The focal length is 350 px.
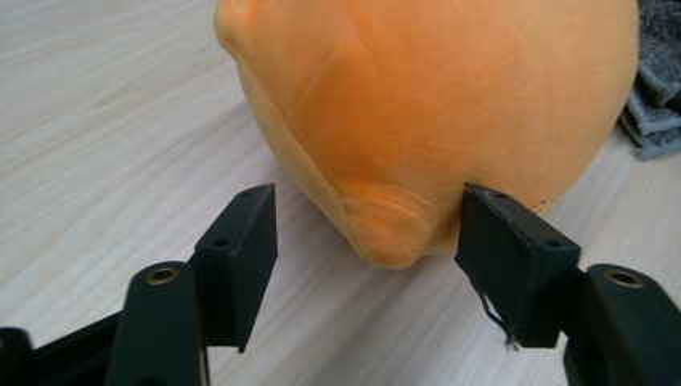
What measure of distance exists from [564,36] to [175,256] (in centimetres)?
16.7

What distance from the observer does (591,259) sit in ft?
0.53

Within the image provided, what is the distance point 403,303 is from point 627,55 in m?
0.12

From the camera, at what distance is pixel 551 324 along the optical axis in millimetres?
72

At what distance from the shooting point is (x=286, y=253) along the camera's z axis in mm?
155

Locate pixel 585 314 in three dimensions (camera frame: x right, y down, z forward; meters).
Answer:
(0.046, 0.023, 0.065)

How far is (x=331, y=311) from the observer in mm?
143

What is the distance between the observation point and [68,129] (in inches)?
7.33

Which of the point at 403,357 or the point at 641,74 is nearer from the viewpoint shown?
the point at 403,357

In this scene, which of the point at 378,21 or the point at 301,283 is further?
the point at 301,283

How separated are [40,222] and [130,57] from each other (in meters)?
0.12

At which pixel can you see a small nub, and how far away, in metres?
[386, 229], 0.091 metres

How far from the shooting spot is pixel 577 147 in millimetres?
113

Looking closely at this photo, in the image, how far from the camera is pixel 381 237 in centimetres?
9.1

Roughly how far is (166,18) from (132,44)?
0.04 meters

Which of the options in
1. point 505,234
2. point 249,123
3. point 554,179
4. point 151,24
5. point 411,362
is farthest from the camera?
point 151,24

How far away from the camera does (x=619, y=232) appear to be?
17.1cm

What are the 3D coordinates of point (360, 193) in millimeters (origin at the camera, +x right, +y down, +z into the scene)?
(5, 0, 91)
